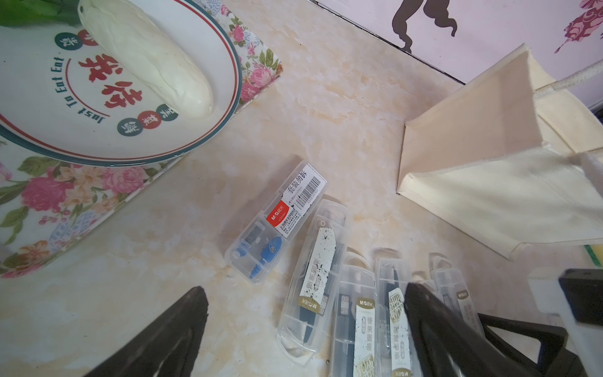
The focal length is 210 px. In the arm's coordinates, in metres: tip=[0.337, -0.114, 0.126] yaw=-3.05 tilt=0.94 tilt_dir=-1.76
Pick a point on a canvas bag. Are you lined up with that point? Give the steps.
Canvas bag: pixel (491, 148)
Where the gripper would land if lowered straight down: (258, 290)
Gap right in the picture ≈ 0.191 m
Gap up in the picture ≈ 0.116 m
Picture right, in the arm's axes = (cos(yaw), sin(yaw)) = (cos(-3.05), sin(-3.05)) = (-0.996, -0.091)
Picture up, in the arm's axes = (-sin(yaw), cos(yaw)) = (0.091, -0.996)
Move = gap right * picture right + gap up * picture up = 0.191 * (-0.996, -0.091) + 0.116 * (0.091, -0.996) = (-0.180, -0.133) m
Target = tip + move = (0.337, -0.114) + (-0.180, -0.133) = (0.157, -0.247) m
Distance to move = sqrt((-0.180)^2 + (-0.133)^2) = 0.224 m
Lined up (within 0.02 m)? 0.224 >= 0.02, so no
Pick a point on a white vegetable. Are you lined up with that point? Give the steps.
White vegetable: pixel (120, 26)
Where the gripper would land if lowered straight down: (258, 290)
Gap right in the picture ≈ -0.136 m
Gap up in the picture ≈ 0.179 m
Picture right, in the arm's axes = (cos(yaw), sin(yaw)) = (cos(-3.05), sin(-3.05)) = (-0.996, -0.091)
Picture up, in the arm's axes = (-sin(yaw), cos(yaw)) = (0.091, -0.996)
Move = gap right * picture right + gap up * picture up = -0.136 * (-0.996, -0.091) + 0.179 * (0.091, -0.996) = (0.152, -0.166) m
Target = tip + move = (0.337, -0.114) + (0.152, -0.166) = (0.489, -0.280) m
Distance to move = sqrt(0.152^2 + (-0.166)^2) = 0.225 m
Lined up (within 0.02 m)? 0.225 >= 0.02, so no
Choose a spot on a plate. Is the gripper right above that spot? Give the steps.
Plate: pixel (80, 112)
Where the gripper would land if lowered straight down: (258, 290)
Gap right in the picture ≈ -0.164 m
Gap up in the picture ≈ 0.129 m
Picture right, in the arm's axes = (cos(yaw), sin(yaw)) = (cos(-3.05), sin(-3.05)) = (-0.996, -0.091)
Picture up, in the arm's axes = (-sin(yaw), cos(yaw)) = (0.091, -0.996)
Move = gap right * picture right + gap up * picture up = -0.164 * (-0.996, -0.091) + 0.129 * (0.091, -0.996) = (0.175, -0.114) m
Target = tip + move = (0.337, -0.114) + (0.175, -0.114) = (0.512, -0.228) m
Distance to move = sqrt(0.175^2 + (-0.114)^2) = 0.209 m
Lined up (within 0.02 m)? 0.209 >= 0.02, so no
